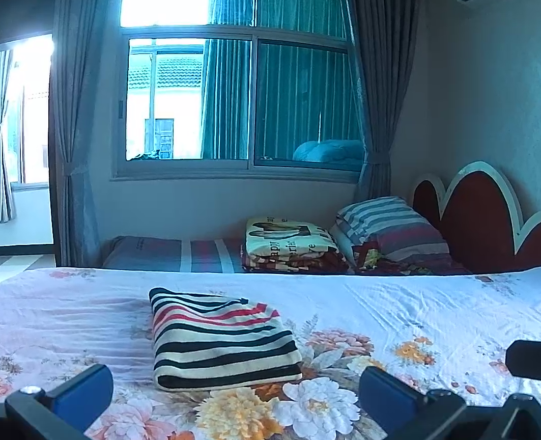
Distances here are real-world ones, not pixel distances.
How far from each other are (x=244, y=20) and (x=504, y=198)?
6.207ft

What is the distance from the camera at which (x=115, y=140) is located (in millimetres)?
2169

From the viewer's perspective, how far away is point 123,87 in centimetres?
212.2

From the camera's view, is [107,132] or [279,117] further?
[279,117]

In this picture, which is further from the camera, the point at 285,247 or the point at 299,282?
the point at 285,247

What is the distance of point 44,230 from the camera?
10.944ft

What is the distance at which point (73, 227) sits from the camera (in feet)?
6.66

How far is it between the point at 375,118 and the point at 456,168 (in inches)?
24.30

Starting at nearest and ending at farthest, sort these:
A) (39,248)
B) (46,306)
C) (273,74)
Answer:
1. (46,306)
2. (273,74)
3. (39,248)

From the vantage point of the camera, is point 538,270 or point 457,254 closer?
point 538,270

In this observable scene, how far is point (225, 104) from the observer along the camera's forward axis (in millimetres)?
2410

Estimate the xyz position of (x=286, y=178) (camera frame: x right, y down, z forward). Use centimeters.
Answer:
(10.2, -26.7, 241.7)

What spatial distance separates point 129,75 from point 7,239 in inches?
92.72

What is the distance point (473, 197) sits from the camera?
76.45 inches

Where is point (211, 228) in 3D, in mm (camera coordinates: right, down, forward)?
(-366, 54, 2357)

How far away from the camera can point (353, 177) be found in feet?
8.24

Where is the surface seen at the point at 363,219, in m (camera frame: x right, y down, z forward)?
(0.535, -0.011, 2.135)

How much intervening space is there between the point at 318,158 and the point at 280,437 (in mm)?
2297

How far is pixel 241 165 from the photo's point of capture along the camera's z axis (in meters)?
2.40

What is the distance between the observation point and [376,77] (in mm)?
2341

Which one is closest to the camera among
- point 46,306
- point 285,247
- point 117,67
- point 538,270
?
point 46,306

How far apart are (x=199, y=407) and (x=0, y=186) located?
3908 mm

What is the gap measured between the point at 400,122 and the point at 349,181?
1.854 ft
